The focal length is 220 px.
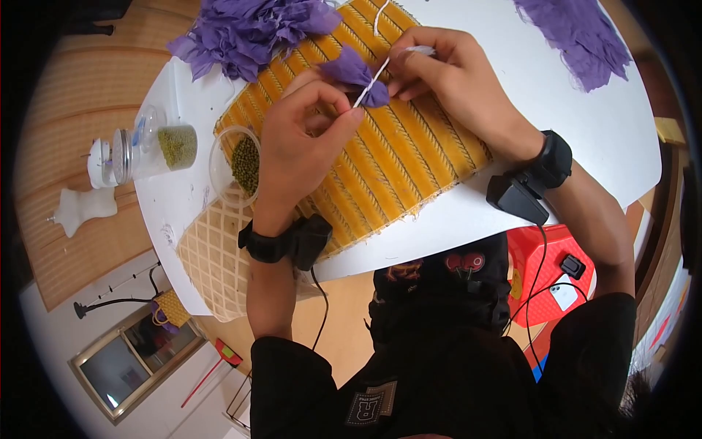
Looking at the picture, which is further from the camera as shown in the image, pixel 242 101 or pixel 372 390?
pixel 242 101

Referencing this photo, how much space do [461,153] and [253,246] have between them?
22.9 cm

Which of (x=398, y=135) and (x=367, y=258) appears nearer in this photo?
(x=398, y=135)

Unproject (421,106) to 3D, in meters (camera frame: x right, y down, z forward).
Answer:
(0.068, -0.112, 0.198)

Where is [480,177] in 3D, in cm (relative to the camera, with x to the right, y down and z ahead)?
(13.0, -4.1, 20.3)

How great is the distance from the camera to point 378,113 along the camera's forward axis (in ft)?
0.699

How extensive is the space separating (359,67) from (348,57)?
0.013 meters

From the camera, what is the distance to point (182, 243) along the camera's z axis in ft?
1.270

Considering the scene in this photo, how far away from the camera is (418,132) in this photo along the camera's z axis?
0.678 ft

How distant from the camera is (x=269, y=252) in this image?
0.212 meters

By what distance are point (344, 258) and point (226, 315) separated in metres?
0.354

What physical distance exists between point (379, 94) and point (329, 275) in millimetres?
224

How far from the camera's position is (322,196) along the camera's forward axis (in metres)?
0.256

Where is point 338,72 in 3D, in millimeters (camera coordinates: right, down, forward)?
(-13, -116, 153)

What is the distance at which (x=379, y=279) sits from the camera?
47.0 centimetres

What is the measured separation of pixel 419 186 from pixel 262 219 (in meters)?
0.158

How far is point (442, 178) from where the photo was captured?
213mm

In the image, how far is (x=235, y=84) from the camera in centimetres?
24.4

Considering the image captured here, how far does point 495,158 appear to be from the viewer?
19.1 cm

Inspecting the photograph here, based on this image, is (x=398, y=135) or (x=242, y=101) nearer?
(x=398, y=135)

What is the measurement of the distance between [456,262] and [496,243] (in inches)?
3.52
